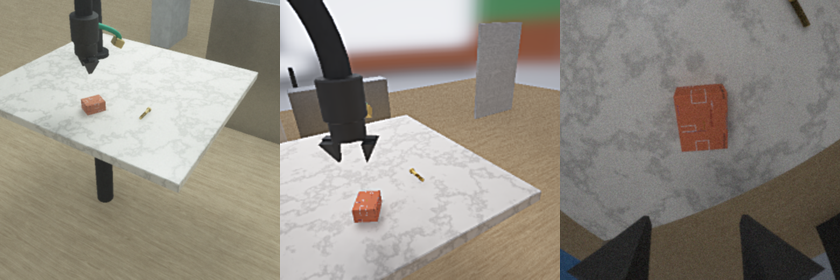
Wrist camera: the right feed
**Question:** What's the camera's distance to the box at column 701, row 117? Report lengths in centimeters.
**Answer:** 17 centimeters

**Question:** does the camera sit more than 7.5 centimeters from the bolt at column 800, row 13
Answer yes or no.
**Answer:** yes

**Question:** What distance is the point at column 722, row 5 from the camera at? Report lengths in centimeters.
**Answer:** 14 centimeters

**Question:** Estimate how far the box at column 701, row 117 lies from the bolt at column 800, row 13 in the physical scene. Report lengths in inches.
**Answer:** 6 inches

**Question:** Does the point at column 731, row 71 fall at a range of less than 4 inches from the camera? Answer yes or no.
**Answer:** no

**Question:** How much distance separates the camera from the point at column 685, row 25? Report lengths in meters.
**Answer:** 0.15 meters

